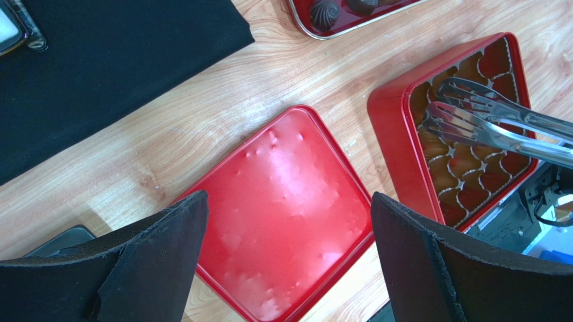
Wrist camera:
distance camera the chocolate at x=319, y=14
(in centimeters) 28
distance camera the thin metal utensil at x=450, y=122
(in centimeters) 30
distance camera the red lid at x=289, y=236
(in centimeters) 31
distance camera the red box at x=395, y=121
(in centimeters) 30
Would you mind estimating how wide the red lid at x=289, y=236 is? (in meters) 0.19
